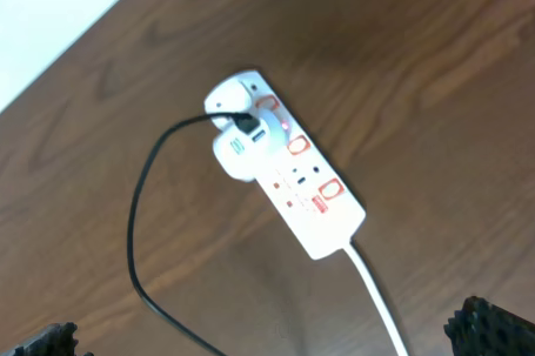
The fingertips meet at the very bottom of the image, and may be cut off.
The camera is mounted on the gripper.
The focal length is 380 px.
Q: Which side would I find the socket @ <288, 173> on relative to my fingers, left or right?
A: right
Q: Along the gripper's pointing direction, how far is the fingertip plane from the socket @ <288, 173>? Report lengths in mm.
A: 276
